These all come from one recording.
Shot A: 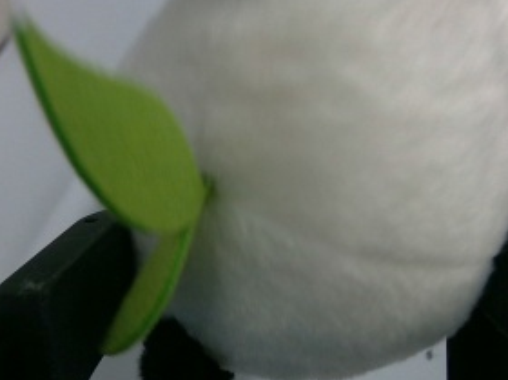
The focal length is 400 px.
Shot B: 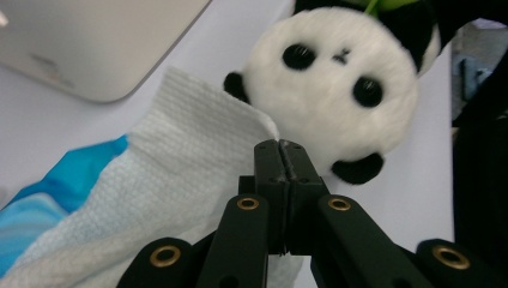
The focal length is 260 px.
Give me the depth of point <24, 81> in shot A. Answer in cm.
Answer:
25.7cm.
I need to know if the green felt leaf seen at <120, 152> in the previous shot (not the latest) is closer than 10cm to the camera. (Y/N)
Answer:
Y.
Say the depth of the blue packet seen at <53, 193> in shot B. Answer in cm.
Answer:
14.9cm.
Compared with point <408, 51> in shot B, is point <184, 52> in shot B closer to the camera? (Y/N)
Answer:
N.
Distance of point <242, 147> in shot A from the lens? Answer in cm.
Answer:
6.7cm.
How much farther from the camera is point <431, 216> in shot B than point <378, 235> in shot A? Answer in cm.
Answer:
16.9cm.
